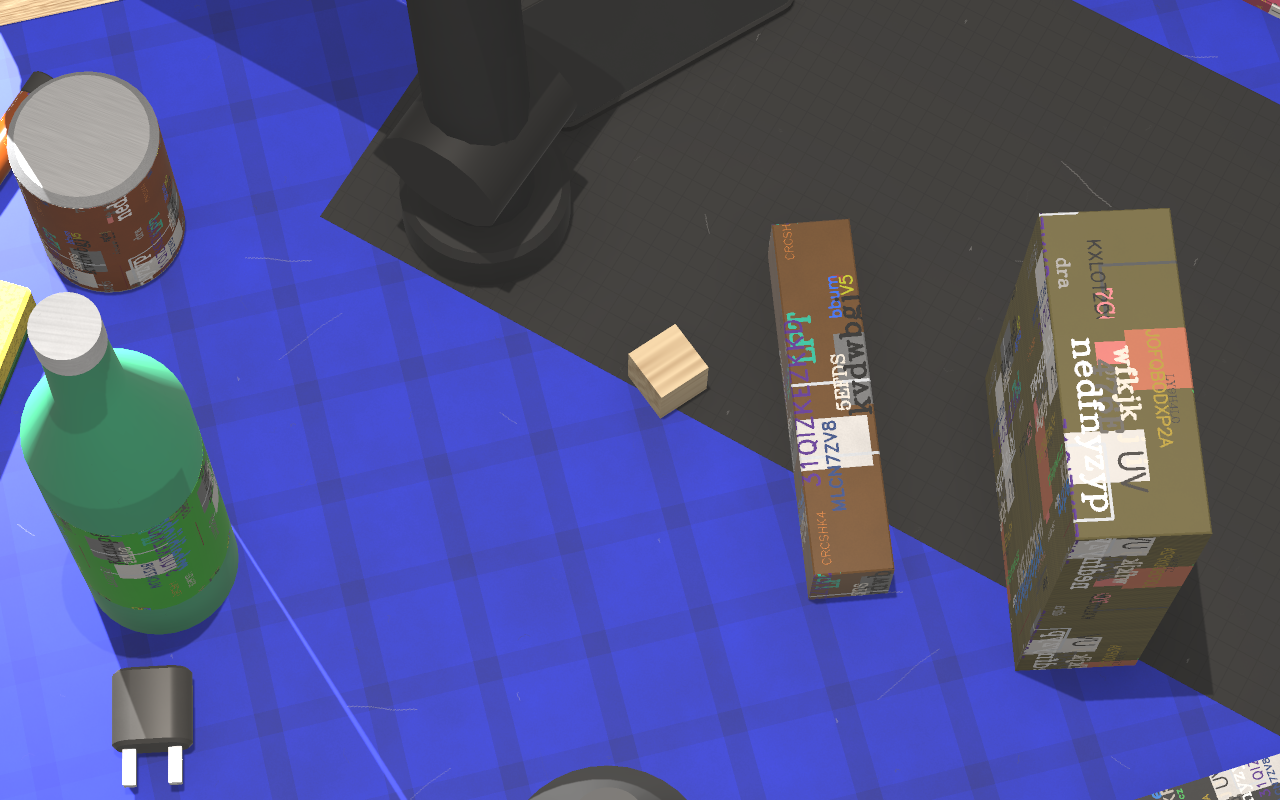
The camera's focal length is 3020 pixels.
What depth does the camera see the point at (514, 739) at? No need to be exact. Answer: 5 feet
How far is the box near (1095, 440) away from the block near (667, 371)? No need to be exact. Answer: 1 foot
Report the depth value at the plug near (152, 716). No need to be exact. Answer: 5 feet
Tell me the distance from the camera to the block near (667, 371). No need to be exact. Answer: 5 feet
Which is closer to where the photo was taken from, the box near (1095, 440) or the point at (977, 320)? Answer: the box near (1095, 440)
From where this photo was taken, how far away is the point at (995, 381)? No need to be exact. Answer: 5 feet
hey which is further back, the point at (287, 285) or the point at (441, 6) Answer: the point at (287, 285)
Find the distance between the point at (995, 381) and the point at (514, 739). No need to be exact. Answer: 1 foot
